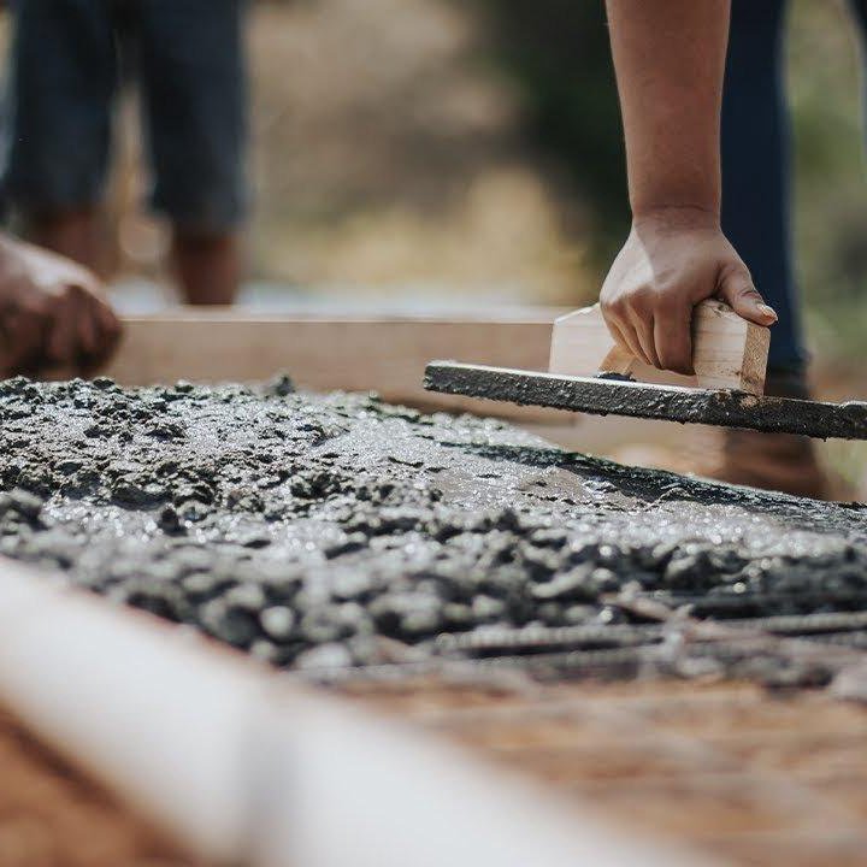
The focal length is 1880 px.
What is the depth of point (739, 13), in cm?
186.0
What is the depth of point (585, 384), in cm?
140.6
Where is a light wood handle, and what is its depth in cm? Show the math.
Pixel: (711, 348)
Edge pixels: (552, 343), (766, 353)
Apparent size = √((766 - 552)² + (353 - 343)²) = 214 px
Physical size ≈ 15.4 cm
Depth = focal length × physical size / apparent size = 1880 × 15.4 / 214 = 135.3 cm
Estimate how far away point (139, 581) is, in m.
1.042
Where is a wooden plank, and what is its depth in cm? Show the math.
Pixel: (332, 352)
Edge pixels: (119, 348), (546, 355)
Apparent size = √((546 - 119)² + (355 - 348)²) = 427 px
Physical size ≈ 41.5 cm
Depth = focal length × physical size / apparent size = 1880 × 41.5 / 427 = 182.7 cm
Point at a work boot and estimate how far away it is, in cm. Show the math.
Pixel: (774, 454)
Edge pixels: (726, 430), (842, 497)
Apparent size = √((842 - 726)² + (497 - 430)²) = 134 px
Physical size ≈ 12.3 cm
Depth = focal length × physical size / apparent size = 1880 × 12.3 / 134 = 172.6 cm
